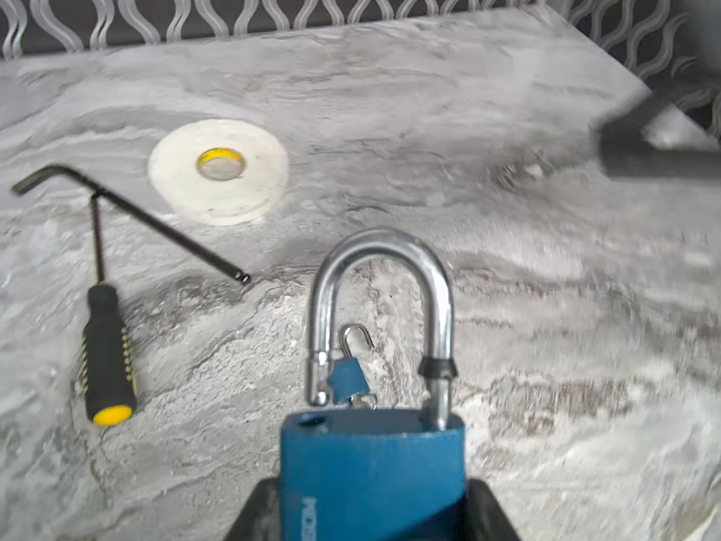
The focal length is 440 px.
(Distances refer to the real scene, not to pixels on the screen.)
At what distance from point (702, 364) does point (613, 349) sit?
7.9 centimetres

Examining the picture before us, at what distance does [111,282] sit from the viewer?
0.326 metres

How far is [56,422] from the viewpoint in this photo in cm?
27.0

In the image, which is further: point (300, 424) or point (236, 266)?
point (236, 266)

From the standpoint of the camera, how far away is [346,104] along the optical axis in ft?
1.598

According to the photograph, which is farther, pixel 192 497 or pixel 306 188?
pixel 306 188

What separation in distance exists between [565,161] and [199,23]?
46.7 centimetres

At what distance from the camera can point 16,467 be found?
25.4cm

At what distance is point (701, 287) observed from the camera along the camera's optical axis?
39.8 centimetres

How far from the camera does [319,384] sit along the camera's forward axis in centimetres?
9.2

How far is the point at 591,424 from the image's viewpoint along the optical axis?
0.310 metres

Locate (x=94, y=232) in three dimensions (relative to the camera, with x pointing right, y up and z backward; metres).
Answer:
(-0.204, 0.028, -0.345)

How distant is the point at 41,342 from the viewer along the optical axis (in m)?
0.296

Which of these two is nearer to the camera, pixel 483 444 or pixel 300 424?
pixel 300 424

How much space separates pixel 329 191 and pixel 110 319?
0.205m

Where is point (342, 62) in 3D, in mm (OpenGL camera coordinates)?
(-21, 240, -535)

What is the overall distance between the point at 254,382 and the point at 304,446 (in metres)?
0.226
